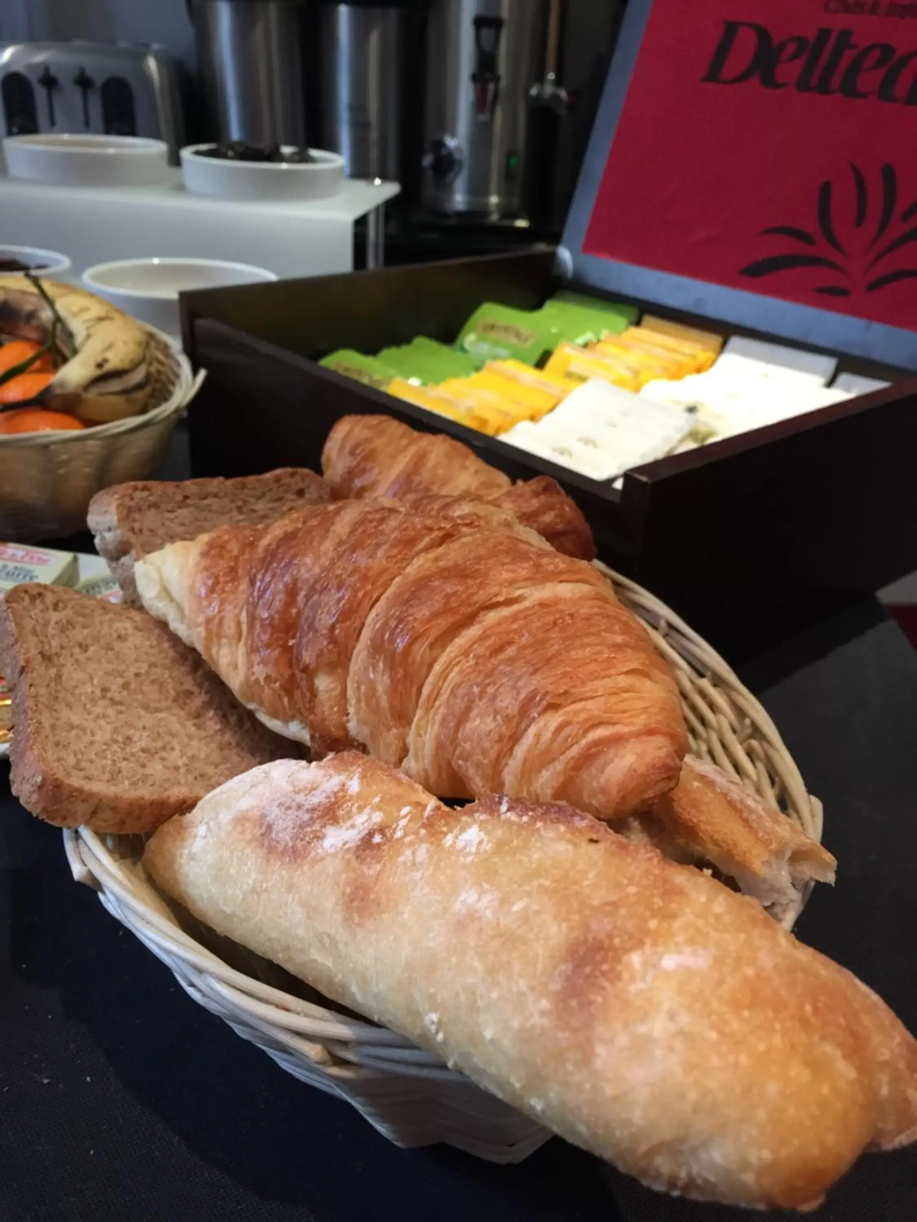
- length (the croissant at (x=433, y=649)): 16.4 centimeters.
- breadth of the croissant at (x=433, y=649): 7.7 centimeters.
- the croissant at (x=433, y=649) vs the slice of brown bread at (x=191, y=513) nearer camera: The croissant.
